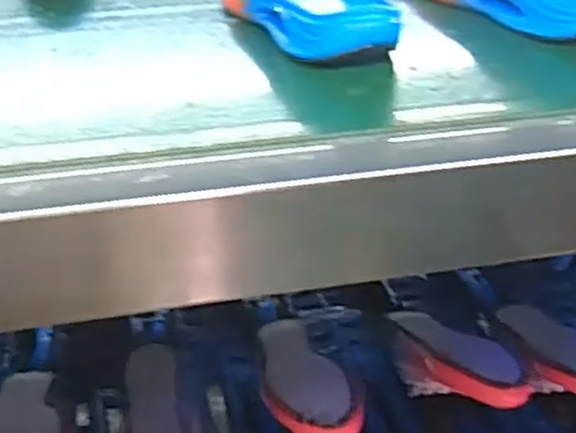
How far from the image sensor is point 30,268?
76.2cm

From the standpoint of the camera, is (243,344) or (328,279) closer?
(243,344)

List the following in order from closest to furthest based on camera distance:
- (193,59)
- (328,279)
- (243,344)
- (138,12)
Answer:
(193,59) → (138,12) → (243,344) → (328,279)

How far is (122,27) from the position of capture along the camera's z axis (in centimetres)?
68.8

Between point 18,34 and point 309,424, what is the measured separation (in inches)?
16.41

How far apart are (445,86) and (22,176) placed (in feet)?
1.583

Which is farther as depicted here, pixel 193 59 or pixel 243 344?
pixel 243 344

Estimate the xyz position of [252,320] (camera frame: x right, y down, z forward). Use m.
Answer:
(-0.043, 0.124, 0.965)

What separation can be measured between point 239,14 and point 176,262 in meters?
0.263

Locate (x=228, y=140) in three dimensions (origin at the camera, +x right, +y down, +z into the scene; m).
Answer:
(-0.038, -0.048, 0.508)

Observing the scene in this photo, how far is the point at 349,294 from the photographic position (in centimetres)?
104.0

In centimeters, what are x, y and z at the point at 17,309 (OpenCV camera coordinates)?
(-26.2, 9.0, 77.7)

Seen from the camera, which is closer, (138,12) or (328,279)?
(138,12)

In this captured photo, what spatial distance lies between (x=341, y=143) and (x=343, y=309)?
0.527m

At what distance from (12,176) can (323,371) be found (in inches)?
16.10

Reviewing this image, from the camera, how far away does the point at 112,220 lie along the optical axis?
2.553ft

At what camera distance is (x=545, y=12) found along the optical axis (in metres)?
0.656

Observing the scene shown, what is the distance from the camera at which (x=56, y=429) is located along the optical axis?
0.697 meters

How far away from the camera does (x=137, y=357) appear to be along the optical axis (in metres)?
0.801

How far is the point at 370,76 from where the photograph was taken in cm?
56.6

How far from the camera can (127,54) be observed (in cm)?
64.0

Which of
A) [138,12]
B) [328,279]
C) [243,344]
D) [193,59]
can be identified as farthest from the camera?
[328,279]

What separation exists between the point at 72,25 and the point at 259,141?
0.286m
